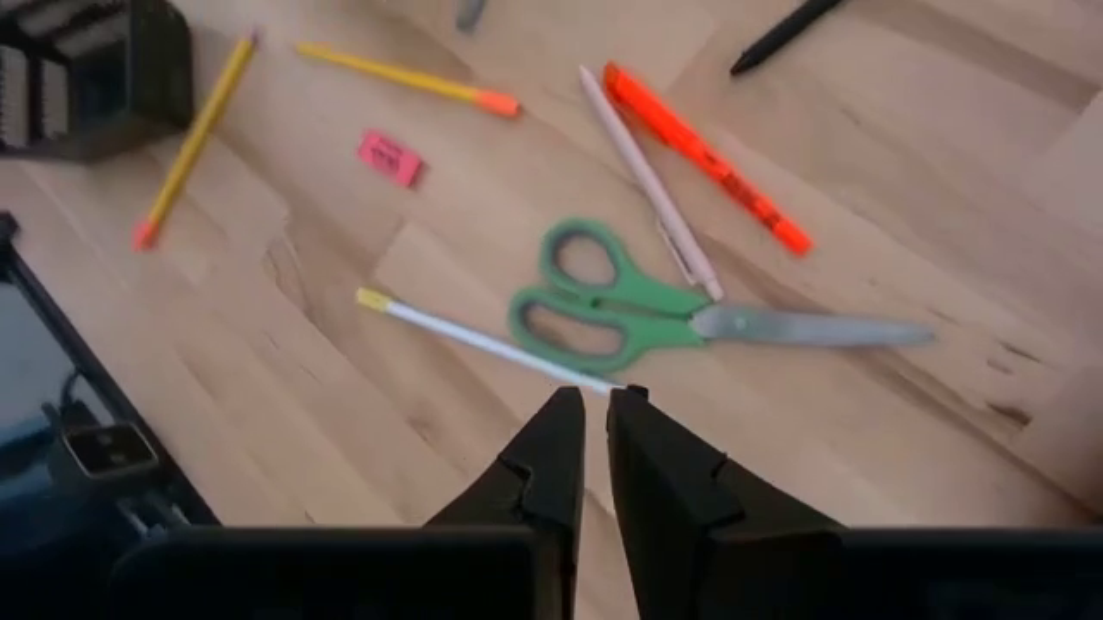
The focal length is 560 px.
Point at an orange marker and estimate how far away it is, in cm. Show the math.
Location: (707, 159)
Endpoints: (603, 71), (810, 248)
Span in pixels = √((810 − 603)² + (248 − 71)²) = 272 px
True span ≈ 13.9 cm
Distance from the camera = focal length × true span / span in pixels = 560 × 13.9 / 272 = 28.6 cm
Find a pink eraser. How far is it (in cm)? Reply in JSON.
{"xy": [392, 159], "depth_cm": 33.7}
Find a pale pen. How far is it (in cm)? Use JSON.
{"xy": [647, 176], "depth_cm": 28.4}
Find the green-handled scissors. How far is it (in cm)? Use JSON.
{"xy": [647, 314], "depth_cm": 27.9}
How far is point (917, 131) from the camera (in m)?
0.248
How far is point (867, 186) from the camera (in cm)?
25.4
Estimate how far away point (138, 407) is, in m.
0.409
